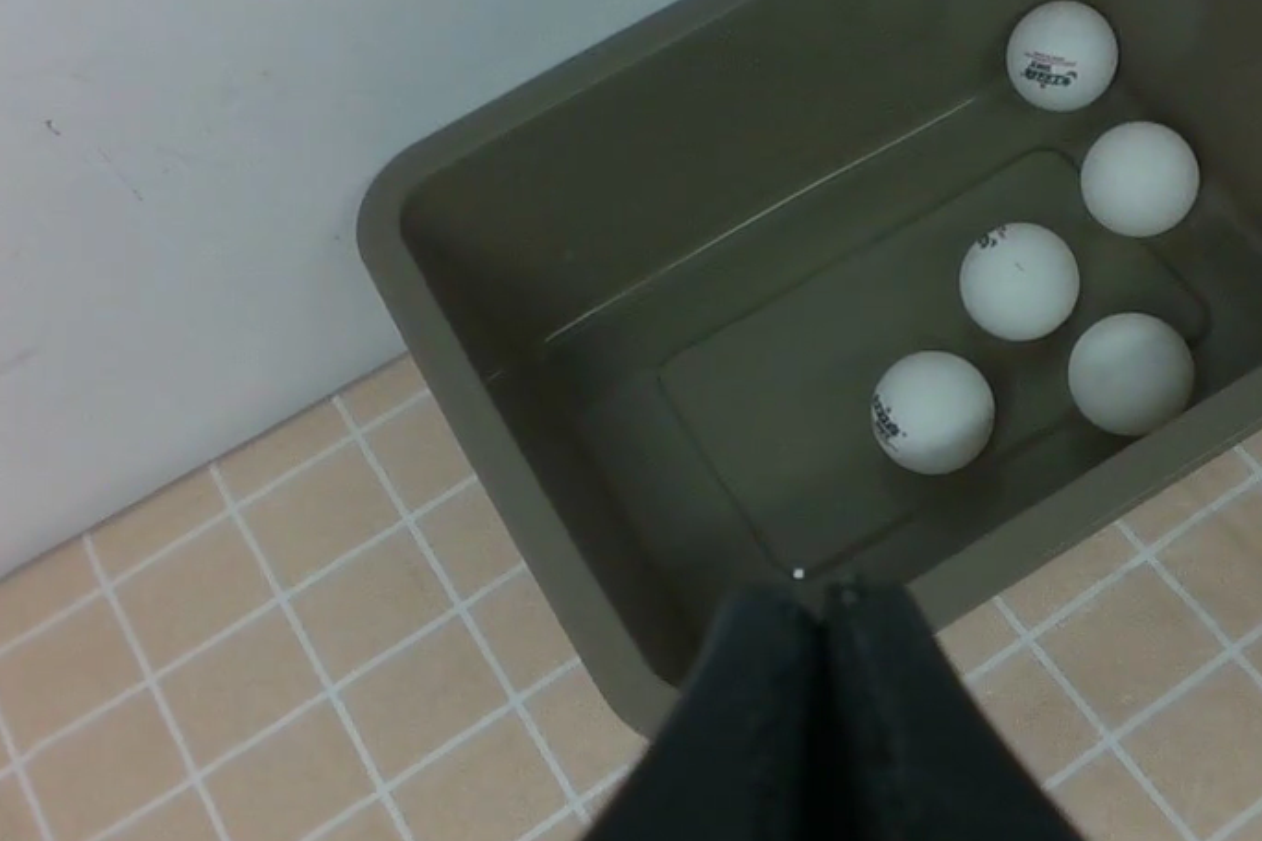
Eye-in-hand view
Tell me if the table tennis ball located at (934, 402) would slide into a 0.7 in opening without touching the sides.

no

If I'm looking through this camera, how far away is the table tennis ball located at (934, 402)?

approximately 53.1 cm

